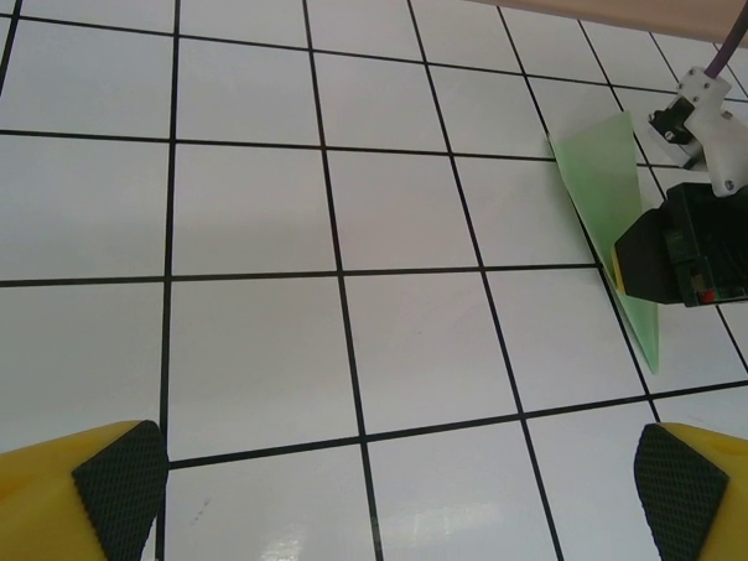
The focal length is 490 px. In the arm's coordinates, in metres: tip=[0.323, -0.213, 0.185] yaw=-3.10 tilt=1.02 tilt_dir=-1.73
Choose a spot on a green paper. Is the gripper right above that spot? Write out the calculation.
Green paper: at (596, 159)
Spot straight below the gripper: (290, 507)
Error right in the image ≈ 0.223 m
Error up in the image ≈ 0.268 m
Image right, in the arm's axes = (cos(yaw), sin(yaw)) = (cos(-3.10), sin(-3.10)) = (-0.999, -0.042)
Image up, in the arm's axes = (-sin(yaw), cos(yaw)) = (0.042, -0.999)
Move = error right × image right + error up × image up = 0.223 × (-0.999, -0.042) + 0.268 × (0.042, -0.999) = (-0.212, -0.277) m
New position = tip + move = (0.323, -0.213) + (-0.212, -0.277) = (0.111, -0.490) m
Length of the move = √((-0.212)² + (-0.277)²) = 0.349 m
Lined up (within 0.02 m)? 0.349 ≥ 0.02, so no
